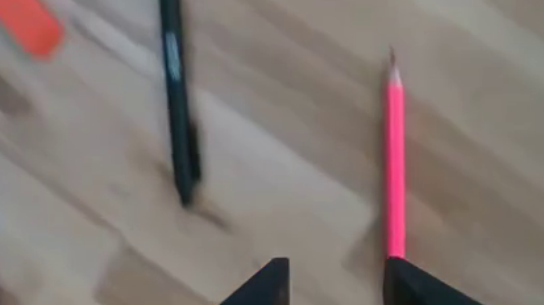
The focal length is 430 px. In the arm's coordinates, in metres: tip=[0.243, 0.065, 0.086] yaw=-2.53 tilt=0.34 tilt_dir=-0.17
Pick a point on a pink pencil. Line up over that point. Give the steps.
Pink pencil: at (395, 162)
Going straight down, the gripper lands at: (372, 216)
Gap right in the image ≈ 0.010 m
Gap up in the image ≈ 0.026 m
Image right, in the arm's axes = (cos(yaw), sin(yaw)) = (cos(-2.53), sin(-2.53)) = (-0.819, -0.574)
Image up, in the arm's axes = (-sin(yaw), cos(yaw)) = (0.574, -0.819)
Move = gap right × image right + gap up × image up = 0.010 × (-0.819, -0.574) + 0.026 × (0.574, -0.819) = (0.007, -0.027) m
Goal = tip + move = (0.243, 0.065) + (0.007, -0.027) = (0.250, 0.038) m
Distance to move = √(0.007² + (-0.027)²) = 0.028 m
Already lined up (within 0.02 m)? 0.028 ≥ 0.02, so no
